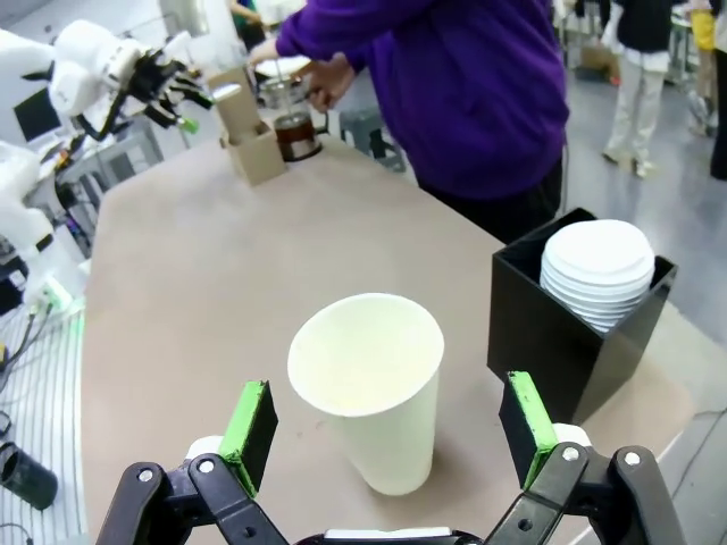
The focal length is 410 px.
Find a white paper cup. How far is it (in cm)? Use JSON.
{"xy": [365, 358], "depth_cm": 28.2}
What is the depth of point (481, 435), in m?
0.340
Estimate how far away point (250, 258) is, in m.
0.609
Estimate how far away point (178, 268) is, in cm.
62.9
